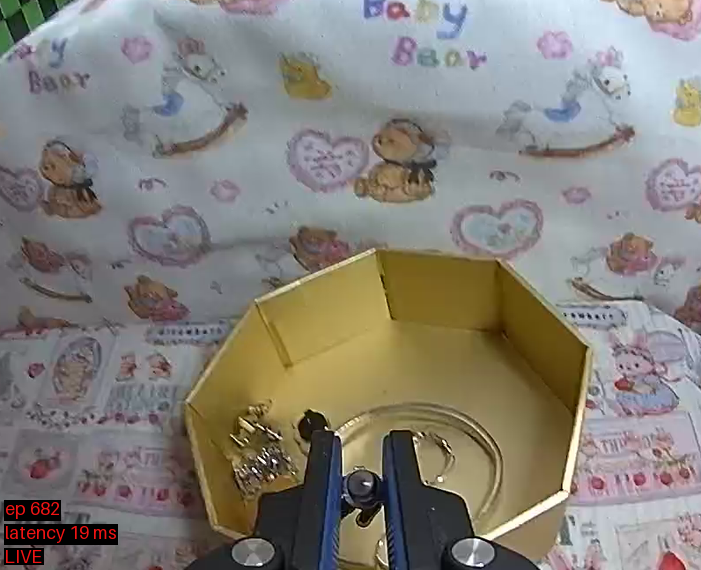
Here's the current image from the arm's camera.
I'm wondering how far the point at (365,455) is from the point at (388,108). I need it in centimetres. 11.7cm
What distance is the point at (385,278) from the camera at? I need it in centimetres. 21.2cm
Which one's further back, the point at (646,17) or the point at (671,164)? the point at (671,164)
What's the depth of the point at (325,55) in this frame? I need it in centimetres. 15.5cm
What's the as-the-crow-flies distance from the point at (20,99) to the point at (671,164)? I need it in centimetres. 24.1cm
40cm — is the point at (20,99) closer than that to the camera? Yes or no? yes
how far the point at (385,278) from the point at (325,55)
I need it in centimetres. 9.1cm
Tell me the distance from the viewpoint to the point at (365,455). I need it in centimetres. 18.1cm
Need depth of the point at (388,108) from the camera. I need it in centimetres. 16.9cm
